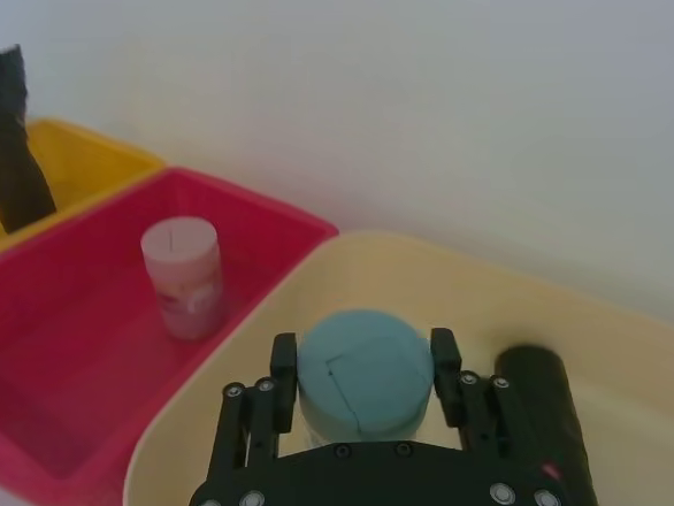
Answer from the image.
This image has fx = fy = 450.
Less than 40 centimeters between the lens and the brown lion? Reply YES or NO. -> not found
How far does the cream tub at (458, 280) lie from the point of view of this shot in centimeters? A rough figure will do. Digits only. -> 33
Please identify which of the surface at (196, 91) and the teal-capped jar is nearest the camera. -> teal-capped jar
